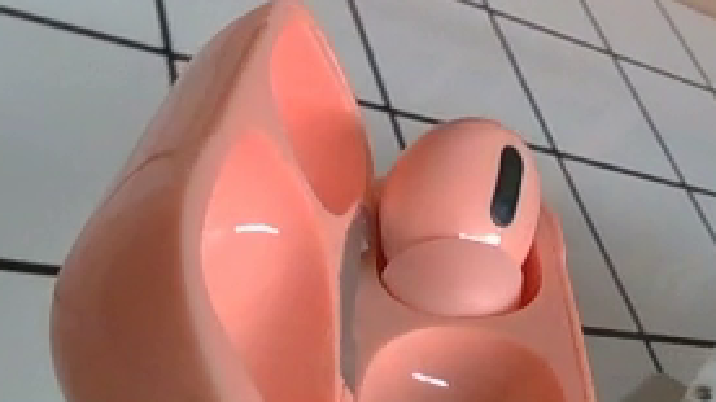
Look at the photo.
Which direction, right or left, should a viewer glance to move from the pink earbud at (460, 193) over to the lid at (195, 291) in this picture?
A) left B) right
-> A) left
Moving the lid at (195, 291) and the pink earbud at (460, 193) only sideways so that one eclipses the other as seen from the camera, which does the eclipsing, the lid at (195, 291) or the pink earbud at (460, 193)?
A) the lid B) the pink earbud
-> A) the lid
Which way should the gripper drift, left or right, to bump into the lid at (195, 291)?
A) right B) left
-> B) left
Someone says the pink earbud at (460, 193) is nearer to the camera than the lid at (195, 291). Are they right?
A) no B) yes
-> A) no
